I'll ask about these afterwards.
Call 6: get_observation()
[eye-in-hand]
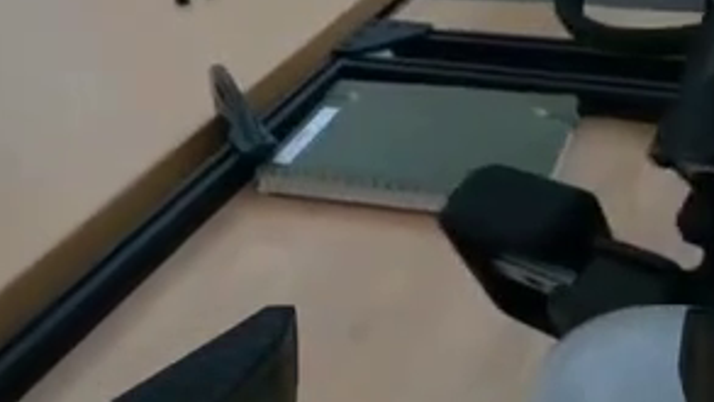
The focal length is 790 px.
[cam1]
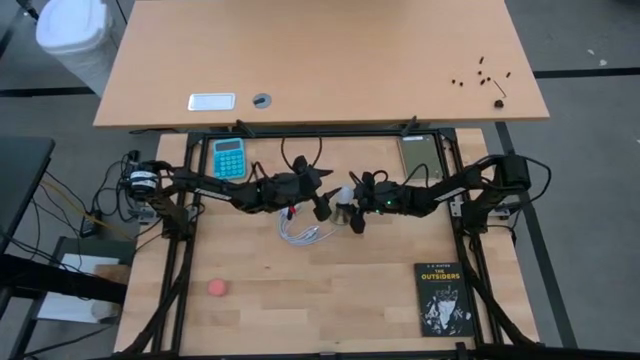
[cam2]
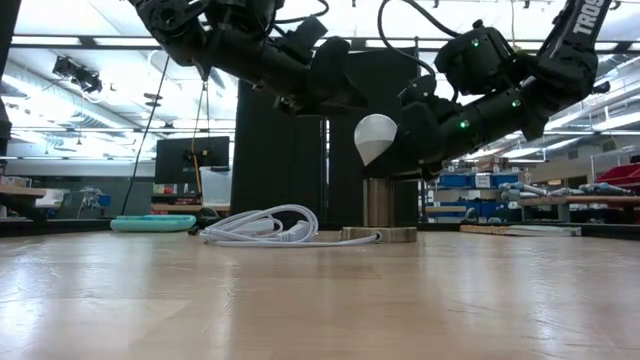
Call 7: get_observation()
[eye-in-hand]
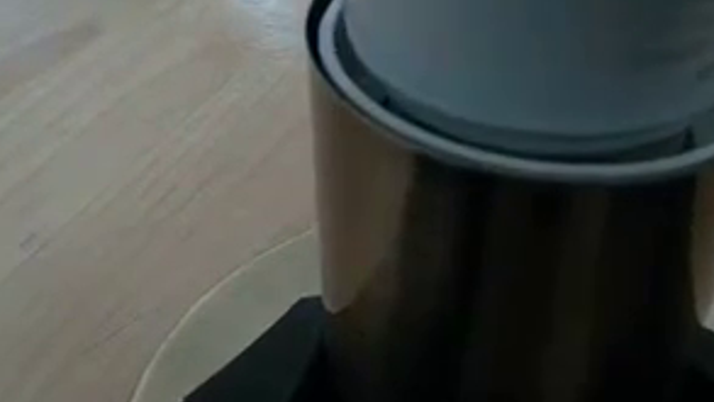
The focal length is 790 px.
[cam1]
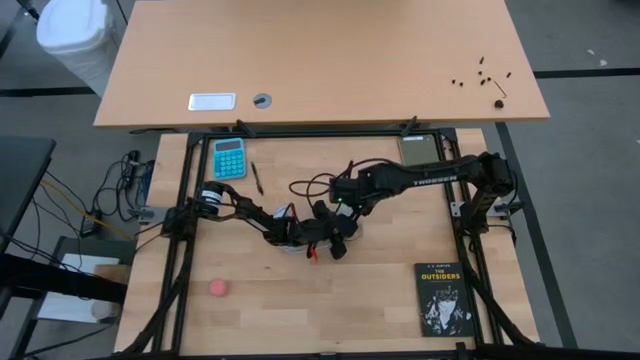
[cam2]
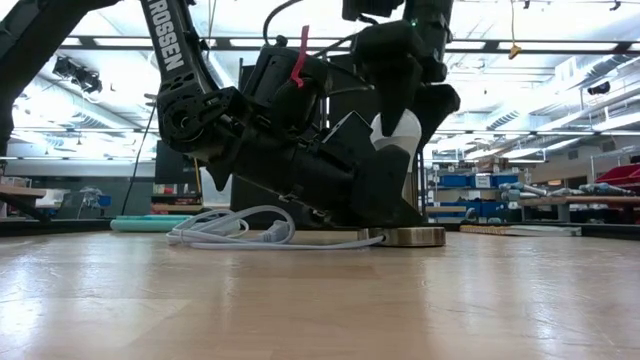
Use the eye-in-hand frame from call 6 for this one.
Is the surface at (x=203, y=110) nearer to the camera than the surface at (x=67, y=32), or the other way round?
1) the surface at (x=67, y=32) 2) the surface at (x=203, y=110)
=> 2
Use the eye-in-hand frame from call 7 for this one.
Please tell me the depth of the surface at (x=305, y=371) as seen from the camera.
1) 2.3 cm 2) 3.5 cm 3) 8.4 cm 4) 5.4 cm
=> 3
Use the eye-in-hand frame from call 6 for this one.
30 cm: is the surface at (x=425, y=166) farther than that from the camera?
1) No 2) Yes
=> 2
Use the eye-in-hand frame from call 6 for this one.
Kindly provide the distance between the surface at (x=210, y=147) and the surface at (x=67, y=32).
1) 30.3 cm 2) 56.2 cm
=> 1
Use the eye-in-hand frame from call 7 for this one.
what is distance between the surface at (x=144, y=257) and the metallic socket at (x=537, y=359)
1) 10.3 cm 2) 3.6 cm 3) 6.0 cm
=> 1
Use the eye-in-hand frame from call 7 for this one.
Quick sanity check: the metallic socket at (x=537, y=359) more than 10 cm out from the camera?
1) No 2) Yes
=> 1
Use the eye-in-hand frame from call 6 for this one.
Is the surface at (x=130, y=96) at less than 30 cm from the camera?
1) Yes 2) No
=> 2
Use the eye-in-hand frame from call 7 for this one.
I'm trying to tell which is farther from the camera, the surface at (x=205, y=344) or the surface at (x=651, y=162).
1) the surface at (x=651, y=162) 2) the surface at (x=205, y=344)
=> 2
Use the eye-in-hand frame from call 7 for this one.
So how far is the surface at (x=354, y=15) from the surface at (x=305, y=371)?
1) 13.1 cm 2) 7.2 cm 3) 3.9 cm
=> 3
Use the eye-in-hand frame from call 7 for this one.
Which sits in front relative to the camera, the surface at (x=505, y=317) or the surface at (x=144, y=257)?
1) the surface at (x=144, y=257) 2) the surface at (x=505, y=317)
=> 2
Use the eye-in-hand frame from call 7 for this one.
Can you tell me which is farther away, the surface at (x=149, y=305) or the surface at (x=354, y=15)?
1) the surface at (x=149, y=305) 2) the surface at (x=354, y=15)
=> 1
